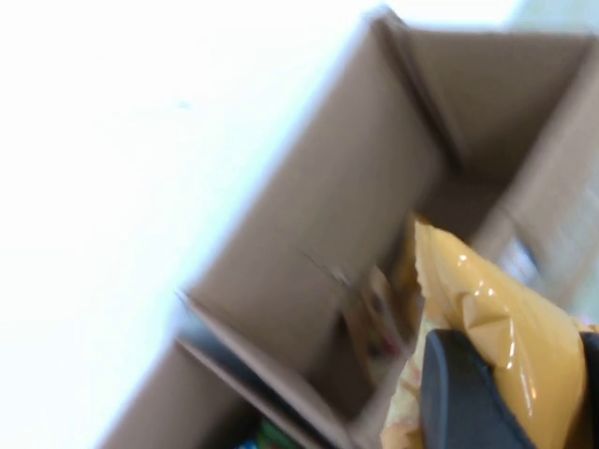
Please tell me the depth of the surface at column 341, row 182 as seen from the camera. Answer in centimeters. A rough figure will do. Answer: 47 centimeters
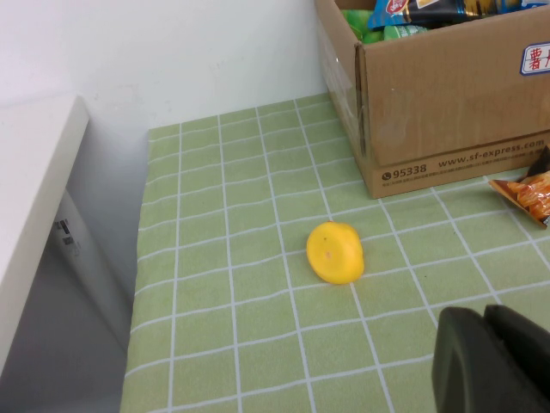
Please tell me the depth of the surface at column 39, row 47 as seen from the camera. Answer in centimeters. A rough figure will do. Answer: 62 centimeters
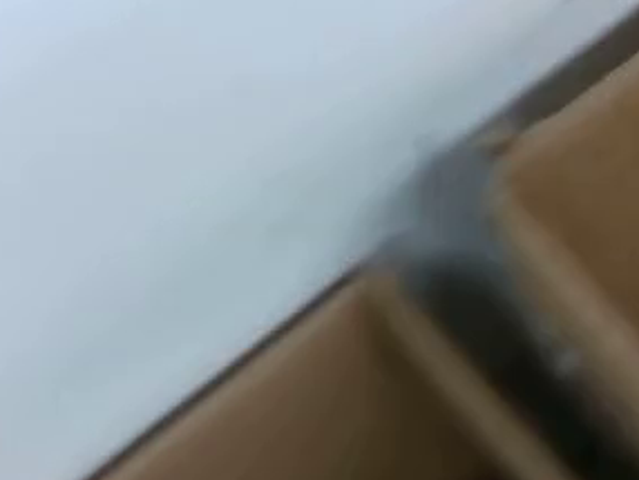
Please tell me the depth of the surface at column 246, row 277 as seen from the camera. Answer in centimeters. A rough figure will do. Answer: 28 centimeters
